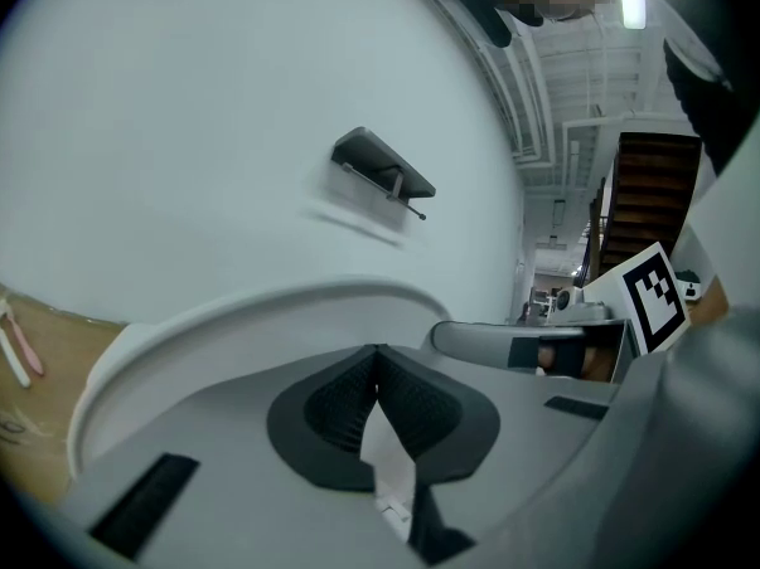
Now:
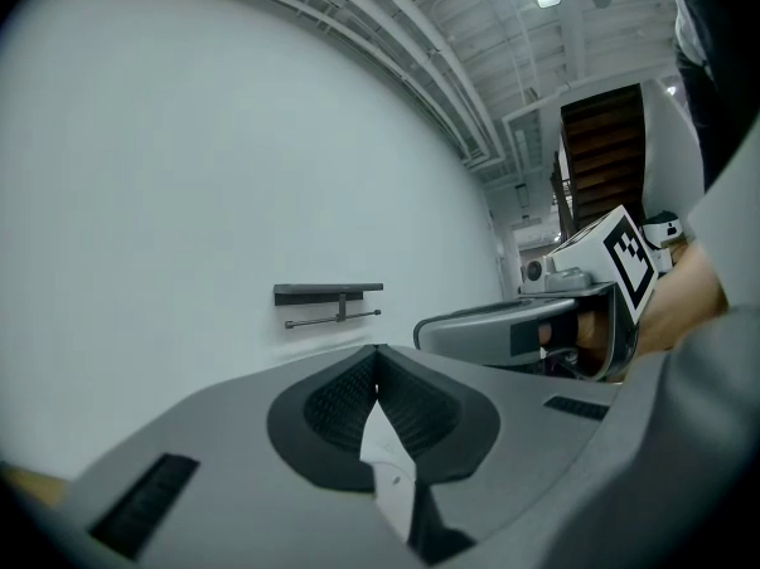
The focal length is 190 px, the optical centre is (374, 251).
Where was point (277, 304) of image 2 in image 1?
[334, 159]
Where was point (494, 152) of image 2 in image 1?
[546, 156]
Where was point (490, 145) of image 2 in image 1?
[544, 147]
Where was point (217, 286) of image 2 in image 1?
[284, 116]
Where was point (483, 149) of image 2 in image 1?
[536, 148]
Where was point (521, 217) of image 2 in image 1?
[549, 236]
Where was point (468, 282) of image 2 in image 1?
[491, 262]
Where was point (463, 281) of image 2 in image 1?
[487, 257]
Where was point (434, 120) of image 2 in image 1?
[497, 104]
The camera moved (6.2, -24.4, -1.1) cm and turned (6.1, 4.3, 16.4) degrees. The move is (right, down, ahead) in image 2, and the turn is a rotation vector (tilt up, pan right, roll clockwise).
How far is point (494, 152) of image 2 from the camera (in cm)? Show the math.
Match in image 1: (546, 156)
Lens distortion: too large to triangulate
Depth by eye ≈ 205.3 cm
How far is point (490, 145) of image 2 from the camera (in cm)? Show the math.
Match in image 1: (544, 147)
Lens distortion: too large to triangulate
Depth by eye ≈ 194.5 cm
